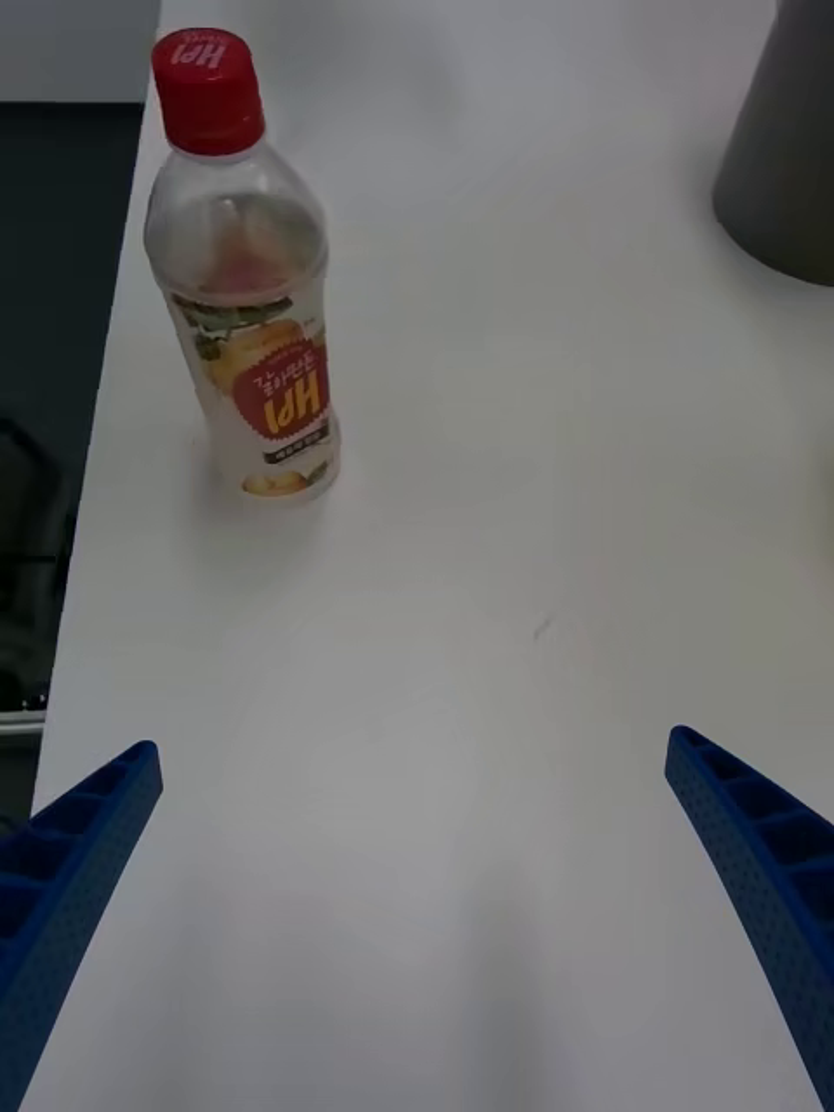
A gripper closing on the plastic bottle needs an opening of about 2.5 inches.
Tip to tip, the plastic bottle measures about 7.8 inches.
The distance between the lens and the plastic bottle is 9.5 inches.
